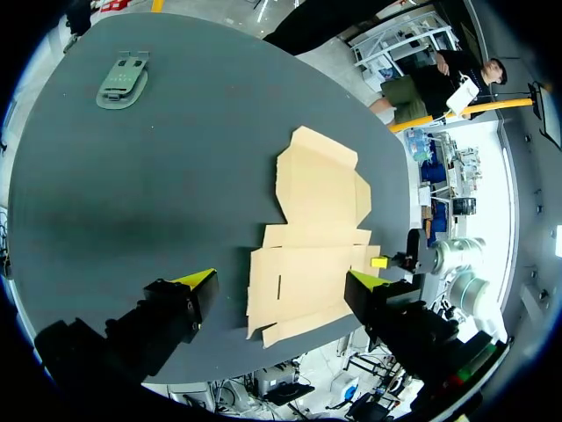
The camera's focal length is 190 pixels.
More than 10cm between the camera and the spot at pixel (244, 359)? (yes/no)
Yes.
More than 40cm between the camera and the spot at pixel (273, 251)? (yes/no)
No.
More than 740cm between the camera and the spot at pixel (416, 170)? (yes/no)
No.
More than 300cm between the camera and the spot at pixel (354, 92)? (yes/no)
No.
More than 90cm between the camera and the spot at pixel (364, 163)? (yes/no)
No.
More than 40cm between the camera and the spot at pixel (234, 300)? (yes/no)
No.
